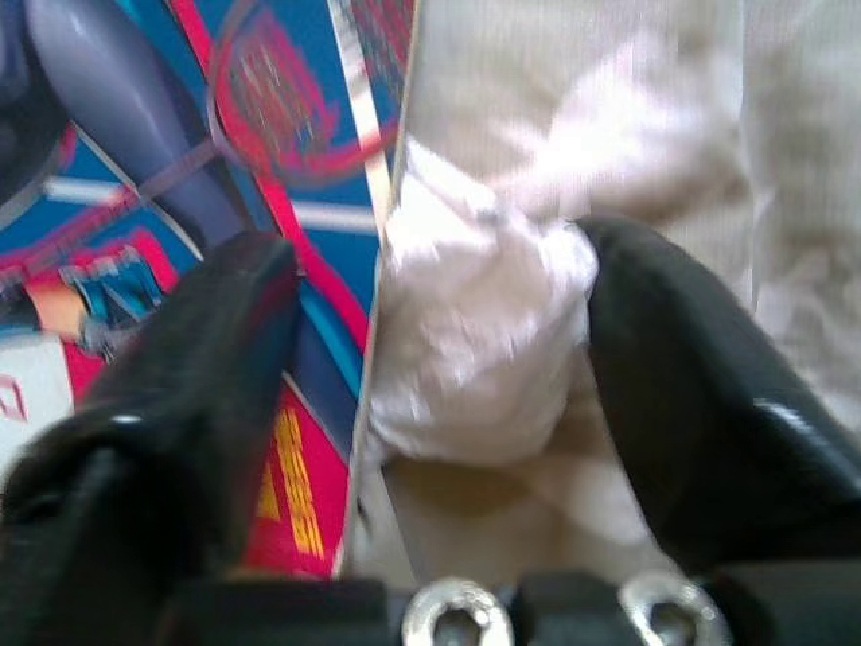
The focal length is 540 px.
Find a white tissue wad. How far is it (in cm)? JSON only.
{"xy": [482, 295], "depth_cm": 8.7}
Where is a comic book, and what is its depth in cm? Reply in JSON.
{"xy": [82, 288], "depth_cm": 9.9}
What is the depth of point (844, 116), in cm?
10.1
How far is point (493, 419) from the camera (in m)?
0.091
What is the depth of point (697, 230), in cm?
10.1
